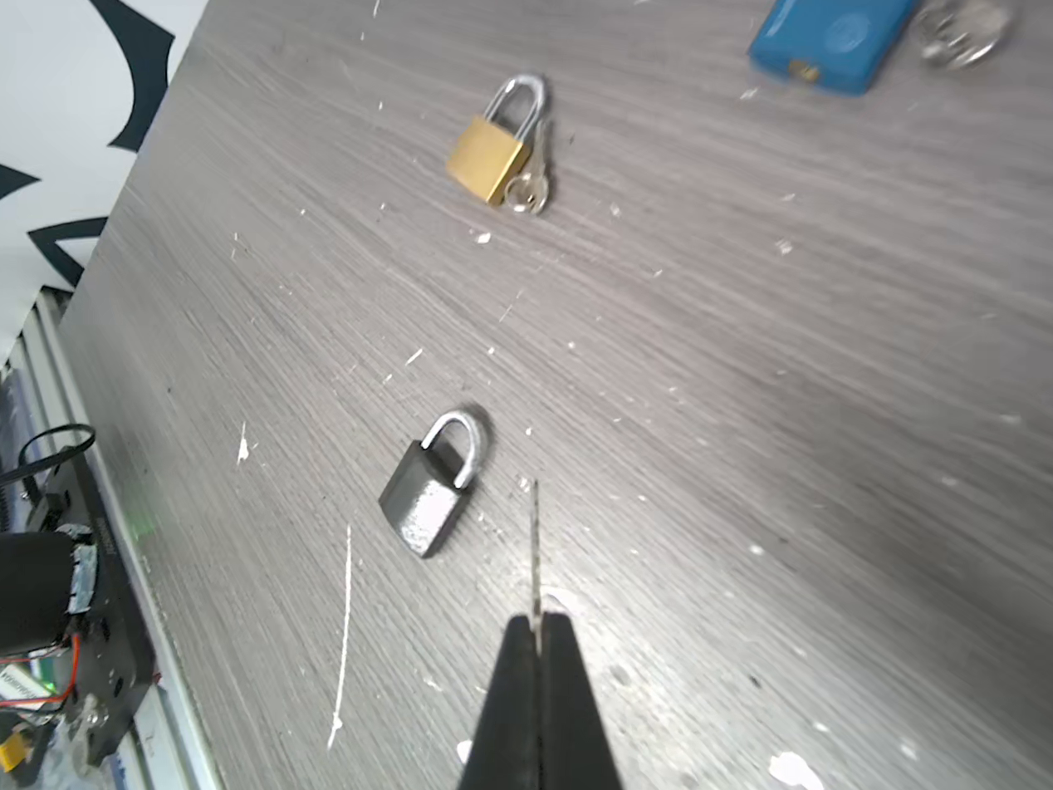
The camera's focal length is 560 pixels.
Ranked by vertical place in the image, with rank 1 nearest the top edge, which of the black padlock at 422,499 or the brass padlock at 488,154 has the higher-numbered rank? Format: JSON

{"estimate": "the black padlock"}

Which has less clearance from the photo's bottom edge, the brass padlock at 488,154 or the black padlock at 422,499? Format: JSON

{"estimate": "the black padlock"}

